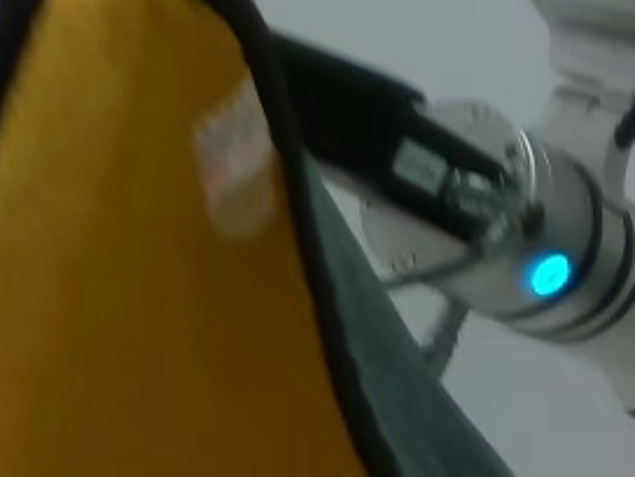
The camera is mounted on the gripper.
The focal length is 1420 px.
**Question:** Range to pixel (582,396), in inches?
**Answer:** Around 36.4 inches.

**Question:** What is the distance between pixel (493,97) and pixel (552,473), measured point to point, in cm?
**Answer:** Around 24.7 centimeters.

